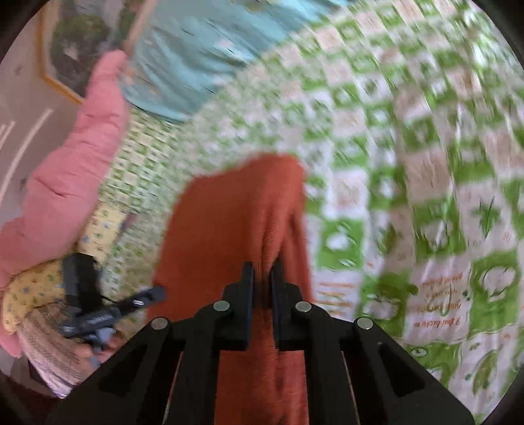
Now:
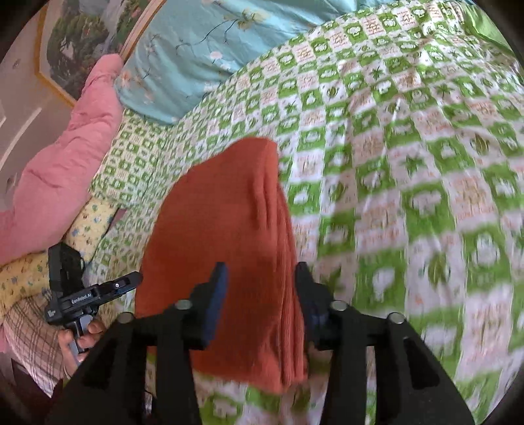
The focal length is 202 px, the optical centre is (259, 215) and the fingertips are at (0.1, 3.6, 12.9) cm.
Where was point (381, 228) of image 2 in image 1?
[440, 311]
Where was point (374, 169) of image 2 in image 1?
[439, 216]
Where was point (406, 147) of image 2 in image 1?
[479, 186]
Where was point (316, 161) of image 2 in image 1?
[357, 187]
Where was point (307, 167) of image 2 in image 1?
[345, 194]
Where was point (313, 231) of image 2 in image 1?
[352, 295]
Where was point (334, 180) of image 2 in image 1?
[383, 221]
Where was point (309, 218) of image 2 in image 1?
[348, 275]
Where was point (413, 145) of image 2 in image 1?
[487, 185]
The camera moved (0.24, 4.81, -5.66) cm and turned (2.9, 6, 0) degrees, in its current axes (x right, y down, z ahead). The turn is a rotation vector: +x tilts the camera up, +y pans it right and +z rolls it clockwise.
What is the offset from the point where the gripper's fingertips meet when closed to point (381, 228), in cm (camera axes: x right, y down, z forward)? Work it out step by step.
In image 1: (440, 311)
Lens distortion: too large to triangulate
Depth ≈ 13.2 cm
Right of the camera ≈ 9.1 cm
Down from the camera ≈ 1.0 cm
From the fingertips = (right, down, depth) - fingertips = (9.1, 1.0, 13.2) - (0.1, 3.6, 12.9) = (9.0, -2.6, 0.3) cm
Would closing now pinch that exact spot? no
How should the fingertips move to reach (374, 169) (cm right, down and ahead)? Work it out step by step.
In image 1: (439, 216)
Lens distortion: too large to triangulate
Depth ≈ 16.3 cm
Right of the camera ≈ 10.7 cm
Down from the camera ≈ -4.3 cm
From the fingertips = (right, down, depth) - fingertips = (10.7, -4.3, 16.3) - (0.1, 3.6, 12.9) = (10.6, -7.9, 3.4) cm
Would closing now pinch that exact spot? no
